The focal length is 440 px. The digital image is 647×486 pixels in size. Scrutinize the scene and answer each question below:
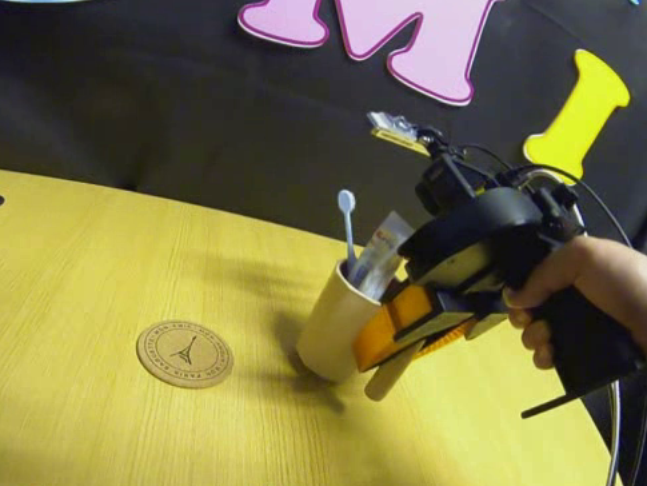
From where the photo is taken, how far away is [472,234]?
9.83 inches

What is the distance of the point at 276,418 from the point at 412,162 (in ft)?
1.629

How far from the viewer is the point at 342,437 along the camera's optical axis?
0.335 meters

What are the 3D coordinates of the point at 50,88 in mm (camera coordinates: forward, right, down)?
(486, -355, -273)

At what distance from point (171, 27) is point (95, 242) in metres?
0.345

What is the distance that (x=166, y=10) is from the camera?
463mm

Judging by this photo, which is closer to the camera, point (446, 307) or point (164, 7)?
point (446, 307)

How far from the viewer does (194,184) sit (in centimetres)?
64.1

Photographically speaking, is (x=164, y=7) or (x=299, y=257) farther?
(x=299, y=257)

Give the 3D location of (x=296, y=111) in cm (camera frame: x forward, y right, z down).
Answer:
(59.5, -2.5, -21.4)

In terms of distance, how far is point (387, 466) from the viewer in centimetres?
32.3

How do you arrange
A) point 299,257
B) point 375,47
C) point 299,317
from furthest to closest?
point 299,257 > point 375,47 > point 299,317

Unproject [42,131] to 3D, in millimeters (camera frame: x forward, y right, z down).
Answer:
(525, -398, -213)

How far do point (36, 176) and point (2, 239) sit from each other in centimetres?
25.5

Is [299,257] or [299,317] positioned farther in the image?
[299,257]

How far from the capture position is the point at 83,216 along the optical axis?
20.34 inches

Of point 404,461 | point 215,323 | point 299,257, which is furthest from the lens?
point 299,257

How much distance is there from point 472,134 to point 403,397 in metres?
0.468

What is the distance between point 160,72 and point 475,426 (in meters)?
0.635

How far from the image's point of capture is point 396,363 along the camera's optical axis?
0.348m

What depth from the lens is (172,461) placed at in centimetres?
24.4

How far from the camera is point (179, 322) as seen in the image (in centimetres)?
39.1

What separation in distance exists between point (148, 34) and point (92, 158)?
0.790ft
